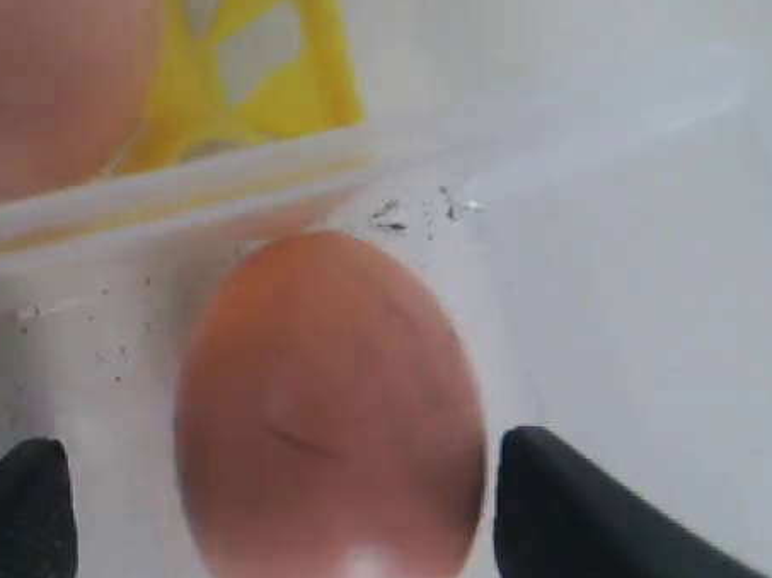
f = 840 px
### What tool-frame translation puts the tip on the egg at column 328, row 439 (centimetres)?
right by 1 / up by 2 / back by 2

